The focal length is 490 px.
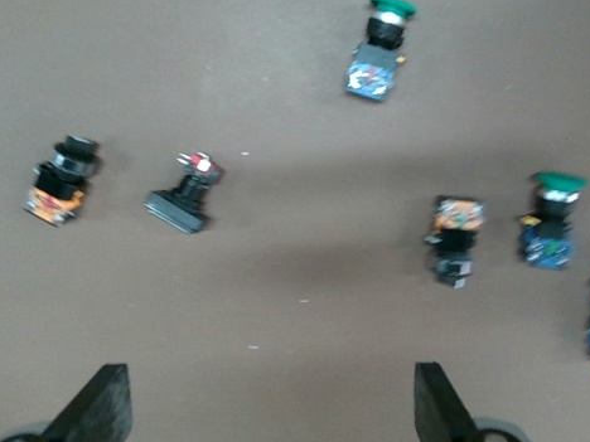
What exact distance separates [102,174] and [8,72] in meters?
0.119

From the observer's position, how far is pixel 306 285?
45.0cm

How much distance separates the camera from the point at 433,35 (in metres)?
0.391

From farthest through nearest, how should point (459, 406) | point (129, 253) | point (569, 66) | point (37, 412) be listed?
point (37, 412) > point (129, 253) > point (569, 66) > point (459, 406)

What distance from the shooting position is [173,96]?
0.418 m

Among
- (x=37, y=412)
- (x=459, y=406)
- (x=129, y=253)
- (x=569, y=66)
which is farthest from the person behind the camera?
(x=37, y=412)

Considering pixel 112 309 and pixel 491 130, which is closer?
pixel 491 130

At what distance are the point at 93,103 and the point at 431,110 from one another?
29.2 centimetres

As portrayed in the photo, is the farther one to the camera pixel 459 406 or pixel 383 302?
pixel 383 302

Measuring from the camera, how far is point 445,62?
0.395 meters

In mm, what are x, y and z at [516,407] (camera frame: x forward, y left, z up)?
(463, -210, -177)

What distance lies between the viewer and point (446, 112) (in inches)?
15.93

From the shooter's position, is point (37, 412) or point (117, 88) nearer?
point (117, 88)

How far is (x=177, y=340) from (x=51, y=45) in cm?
28.8

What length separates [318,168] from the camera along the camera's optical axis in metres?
0.424

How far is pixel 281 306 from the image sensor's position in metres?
0.456

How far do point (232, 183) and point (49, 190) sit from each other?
155 millimetres

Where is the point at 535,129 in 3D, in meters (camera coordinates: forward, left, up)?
(0.402, -0.202, 0.078)

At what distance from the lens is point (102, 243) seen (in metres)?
0.455

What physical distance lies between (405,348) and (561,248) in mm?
163

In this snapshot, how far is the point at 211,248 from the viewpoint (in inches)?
17.64

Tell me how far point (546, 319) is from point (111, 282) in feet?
1.322

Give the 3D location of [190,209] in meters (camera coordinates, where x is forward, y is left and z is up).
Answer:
(0.415, 0.088, 0.010)
